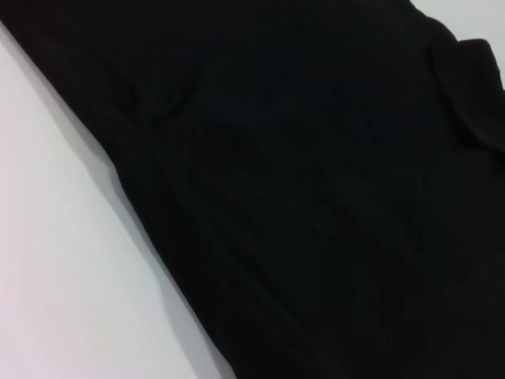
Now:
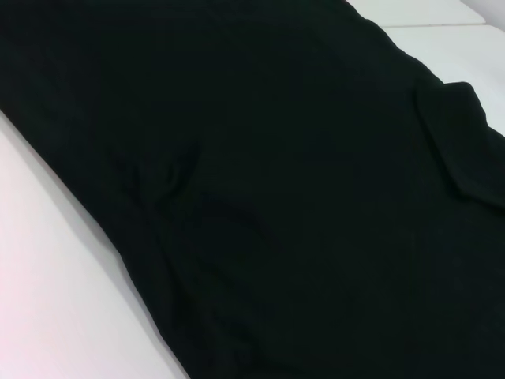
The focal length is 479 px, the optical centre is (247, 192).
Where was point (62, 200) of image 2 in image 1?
[60, 119]
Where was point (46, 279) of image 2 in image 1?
[39, 191]
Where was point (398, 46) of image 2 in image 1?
[417, 8]
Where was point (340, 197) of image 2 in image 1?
[346, 142]
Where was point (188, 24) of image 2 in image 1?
out of view
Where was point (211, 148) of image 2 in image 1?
[215, 84]
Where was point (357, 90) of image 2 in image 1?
[370, 43]
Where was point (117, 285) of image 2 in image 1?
[113, 204]
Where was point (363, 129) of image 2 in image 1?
[374, 80]
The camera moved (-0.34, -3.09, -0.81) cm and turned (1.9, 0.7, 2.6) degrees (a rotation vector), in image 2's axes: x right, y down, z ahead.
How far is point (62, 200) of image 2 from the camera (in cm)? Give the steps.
Match in image 1: (60, 119)
Lens distortion: small
Without the rotation = (60, 119) rotated by (-1.9, -0.7, -2.6) degrees = (51, 144)
Disparity in y = 144 − 200 = -56 px
Pixels from centre = 144 − 192 = -48 px
Depth = (focal length × move down − pixels from centre × move ahead) / disparity = (479 × (-3.09) − (-48) × (-0.81)) / (-56) = (-1480.11 − 38.88) / (-56) = -1518.99 / (-56) = 27.1 cm
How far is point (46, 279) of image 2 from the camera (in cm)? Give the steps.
Match in image 1: (39, 191)
Lens distortion: small
Without the rotation = (39, 191) rotated by (-1.9, -0.7, -2.6) degrees = (32, 217)
Disparity in y = 217 − 279 = -62 px
Pixels from centre = 217 − 192 = 25 px
Depth = (focal length × move down − pixels from centre × move ahead) / disparity = (479 × (-3.09) − 25 × (-0.81)) / (-62) = (-1480.11 − (-20.25)) / (-62) = -1459.86 / (-62) = 23.5 cm
